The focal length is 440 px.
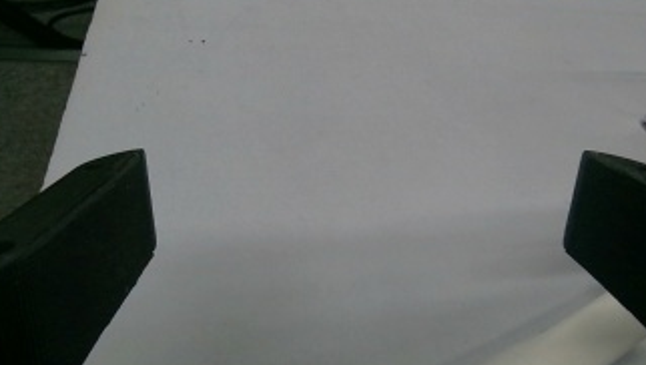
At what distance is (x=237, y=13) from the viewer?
286 millimetres

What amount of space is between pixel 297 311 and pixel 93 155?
117 mm

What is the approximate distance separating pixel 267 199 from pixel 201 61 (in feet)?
0.340

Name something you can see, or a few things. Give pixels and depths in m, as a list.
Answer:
- tube (554, 363): 0.146 m

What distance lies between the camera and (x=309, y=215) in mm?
197

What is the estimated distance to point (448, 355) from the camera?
0.553ft

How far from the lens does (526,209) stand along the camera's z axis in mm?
219

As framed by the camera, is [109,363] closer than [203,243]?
Yes

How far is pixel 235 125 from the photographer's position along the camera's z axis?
0.224 meters

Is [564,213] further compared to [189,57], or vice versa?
[189,57]

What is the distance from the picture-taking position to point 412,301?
18.0 centimetres

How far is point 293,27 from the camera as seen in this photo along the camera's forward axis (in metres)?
0.285

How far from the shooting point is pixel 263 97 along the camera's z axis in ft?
0.788

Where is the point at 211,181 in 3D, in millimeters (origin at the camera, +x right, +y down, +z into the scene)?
(-51, -1, 201)

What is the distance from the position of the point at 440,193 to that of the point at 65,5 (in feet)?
4.813

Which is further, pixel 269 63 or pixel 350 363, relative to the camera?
pixel 269 63

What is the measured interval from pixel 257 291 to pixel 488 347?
0.307 ft

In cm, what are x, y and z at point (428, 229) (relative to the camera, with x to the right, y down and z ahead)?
(4.9, 2.2, 20.3)
